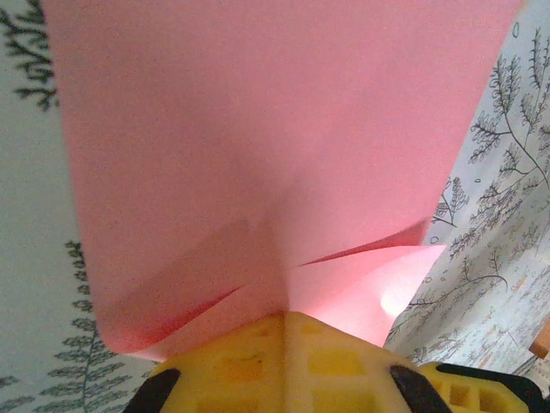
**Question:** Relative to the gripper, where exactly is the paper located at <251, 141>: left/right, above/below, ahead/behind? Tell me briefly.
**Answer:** Looks like 0.7 centimetres left, 5.6 centimetres up and 0.8 centimetres back.

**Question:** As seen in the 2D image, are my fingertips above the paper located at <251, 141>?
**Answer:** No.

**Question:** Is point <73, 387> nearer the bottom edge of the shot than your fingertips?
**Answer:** Yes.

